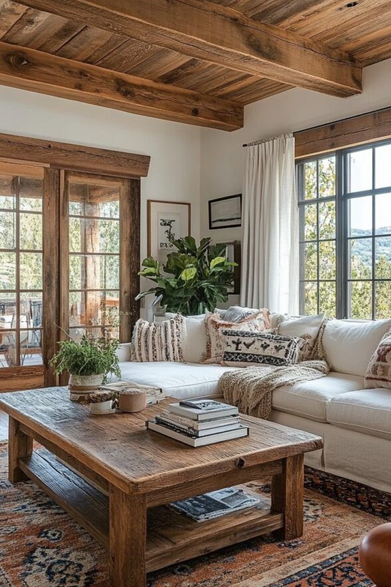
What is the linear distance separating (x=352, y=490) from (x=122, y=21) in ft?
9.48

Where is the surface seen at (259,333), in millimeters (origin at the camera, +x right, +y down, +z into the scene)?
(467, 296, 4043)

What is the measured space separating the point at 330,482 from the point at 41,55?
12.6 feet

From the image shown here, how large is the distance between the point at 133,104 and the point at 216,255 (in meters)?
1.66

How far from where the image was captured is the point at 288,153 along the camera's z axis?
198 inches

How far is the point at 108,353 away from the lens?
9.36 feet

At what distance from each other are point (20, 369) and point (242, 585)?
3.77 metres

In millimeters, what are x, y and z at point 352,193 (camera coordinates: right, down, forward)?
(1319, -841, 4653)

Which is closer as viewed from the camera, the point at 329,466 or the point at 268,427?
the point at 268,427

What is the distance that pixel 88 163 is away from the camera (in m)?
5.50

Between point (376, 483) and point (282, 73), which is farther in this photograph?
point (282, 73)

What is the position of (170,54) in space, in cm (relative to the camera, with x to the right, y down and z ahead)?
(-20, -190, 447)

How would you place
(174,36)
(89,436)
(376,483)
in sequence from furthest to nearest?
(174,36) → (376,483) → (89,436)

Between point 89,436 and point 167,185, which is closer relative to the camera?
point 89,436

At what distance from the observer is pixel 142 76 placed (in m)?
4.99

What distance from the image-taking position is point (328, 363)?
385 cm

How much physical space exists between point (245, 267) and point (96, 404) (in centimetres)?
314

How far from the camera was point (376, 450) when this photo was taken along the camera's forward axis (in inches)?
109

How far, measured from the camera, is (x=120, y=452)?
6.66 feet

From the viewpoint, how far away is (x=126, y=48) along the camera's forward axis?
14.4ft

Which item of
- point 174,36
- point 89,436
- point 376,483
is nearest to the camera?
point 89,436

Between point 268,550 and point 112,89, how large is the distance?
13.3 ft

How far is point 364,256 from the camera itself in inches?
180
